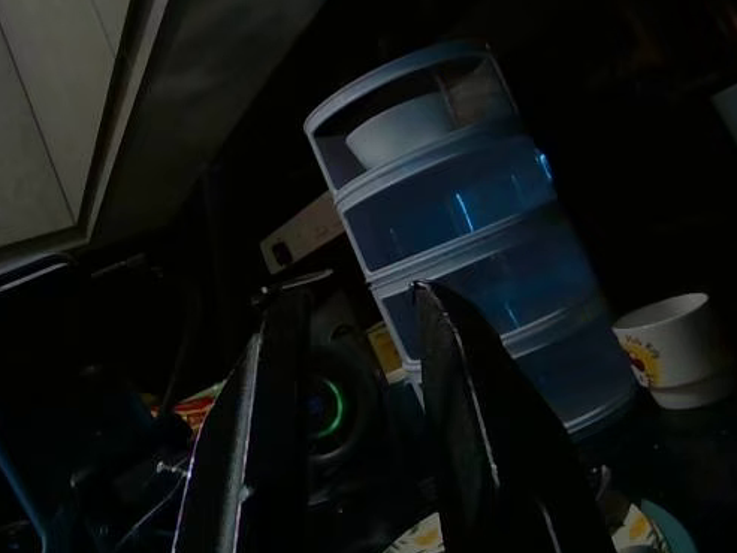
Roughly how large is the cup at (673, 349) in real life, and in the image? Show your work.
Actual size ≈ 9.8 cm
Opposite edges: (657, 302), (693, 408)
Apparent size = √((693 - 657)² + (408 - 302)²) = 112 px
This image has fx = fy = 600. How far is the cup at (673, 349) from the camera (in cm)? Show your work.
Distance = focal length · actual size / apparent size = 600 · 9.8 / 112 = 52.5 cm
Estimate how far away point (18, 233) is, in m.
1.229
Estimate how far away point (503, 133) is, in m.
0.600
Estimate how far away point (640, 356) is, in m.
0.524
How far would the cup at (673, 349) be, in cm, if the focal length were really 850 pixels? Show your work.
Distance = focal length · actual size / apparent size = 850 · 9.8 / 112 = 74.4 cm
